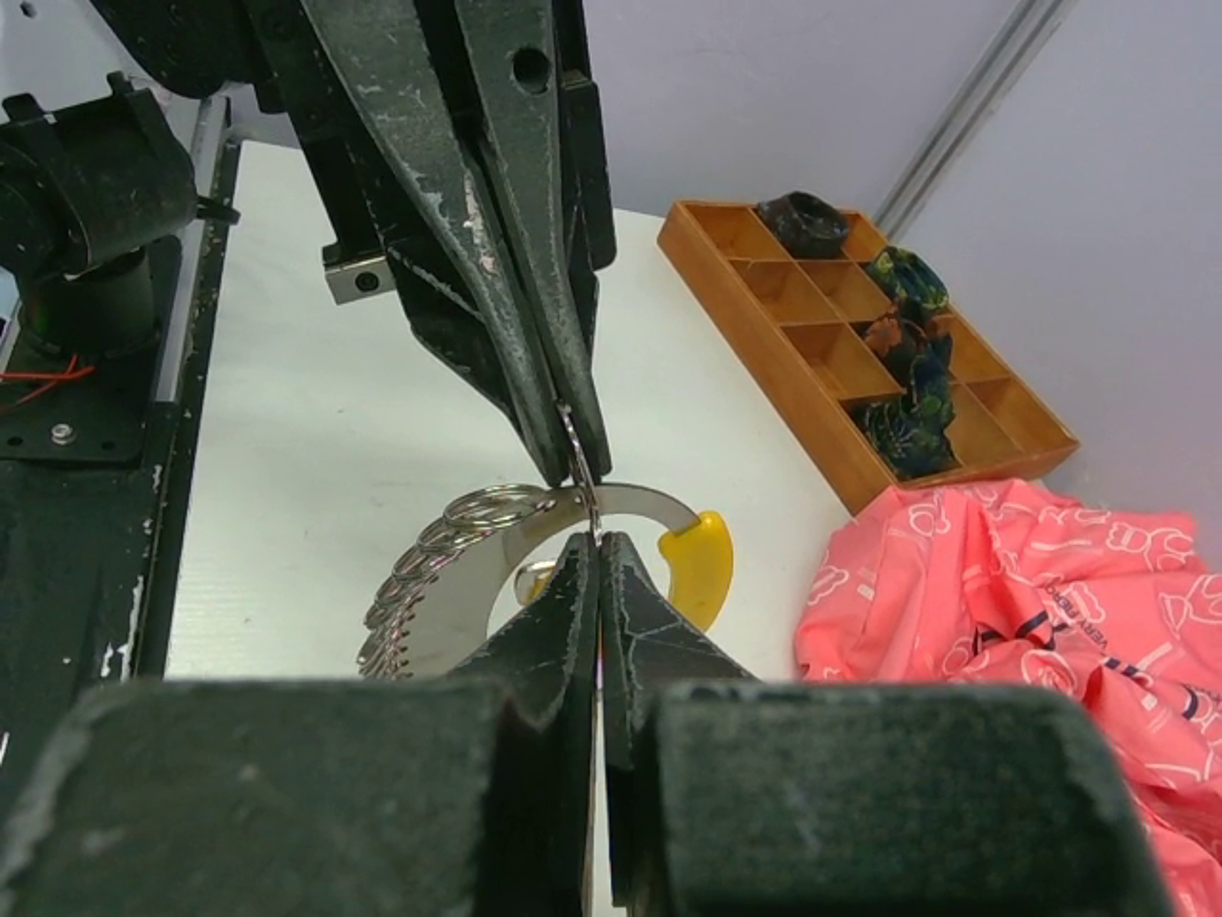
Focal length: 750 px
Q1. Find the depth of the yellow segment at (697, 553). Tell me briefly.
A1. It's 18 cm away.

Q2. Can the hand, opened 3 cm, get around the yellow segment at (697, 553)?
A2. yes

